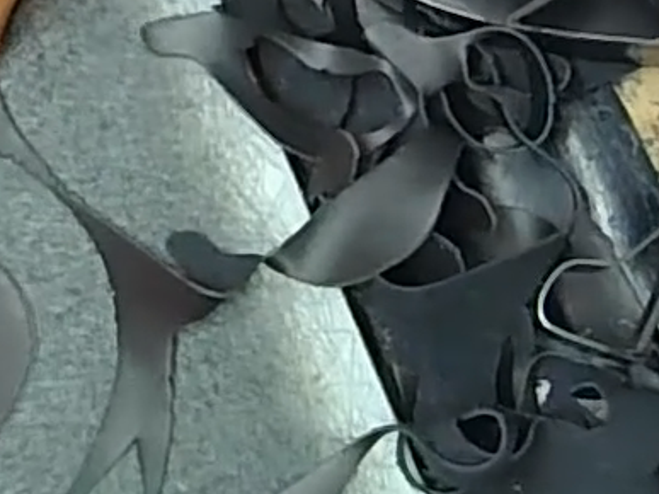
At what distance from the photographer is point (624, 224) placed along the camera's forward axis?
1.423 ft

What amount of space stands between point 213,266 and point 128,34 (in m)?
0.114

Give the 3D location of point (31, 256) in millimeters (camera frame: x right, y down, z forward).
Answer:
(-129, 4, 441)

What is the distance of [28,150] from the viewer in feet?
1.465

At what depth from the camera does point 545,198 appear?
1.480 feet

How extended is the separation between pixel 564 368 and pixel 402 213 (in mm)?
100

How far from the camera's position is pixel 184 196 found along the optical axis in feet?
1.439

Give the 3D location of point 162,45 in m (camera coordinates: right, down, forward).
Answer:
(-0.074, -0.090, 0.448)

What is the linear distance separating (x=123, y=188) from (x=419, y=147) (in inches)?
5.12

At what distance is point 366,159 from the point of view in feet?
1.449

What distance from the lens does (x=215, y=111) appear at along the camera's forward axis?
442mm

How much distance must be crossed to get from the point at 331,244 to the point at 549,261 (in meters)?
0.092

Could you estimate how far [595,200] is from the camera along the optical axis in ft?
1.441

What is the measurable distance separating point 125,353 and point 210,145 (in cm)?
9.6

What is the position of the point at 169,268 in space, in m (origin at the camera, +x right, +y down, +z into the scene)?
(-0.067, 0.009, 0.426)

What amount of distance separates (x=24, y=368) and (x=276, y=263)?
116 mm

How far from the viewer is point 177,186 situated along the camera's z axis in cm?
44.0

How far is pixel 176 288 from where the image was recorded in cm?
42.0
